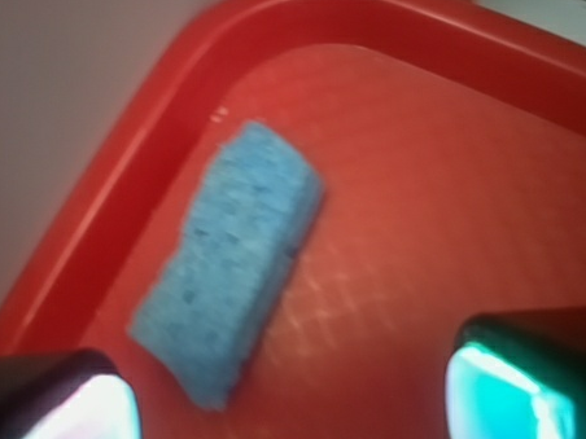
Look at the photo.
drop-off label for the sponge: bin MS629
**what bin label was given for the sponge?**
the sponge should go in bin MS629.

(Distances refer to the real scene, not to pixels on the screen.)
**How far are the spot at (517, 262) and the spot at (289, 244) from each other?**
About 6.3 cm.

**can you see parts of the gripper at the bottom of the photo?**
yes, they show in both bottom corners.

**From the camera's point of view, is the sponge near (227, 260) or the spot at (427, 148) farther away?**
The spot at (427, 148).

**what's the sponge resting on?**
a red textured tray

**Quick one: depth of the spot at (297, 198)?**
About 10.8 cm.

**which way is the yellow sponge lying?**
it's blue, lying diagonally

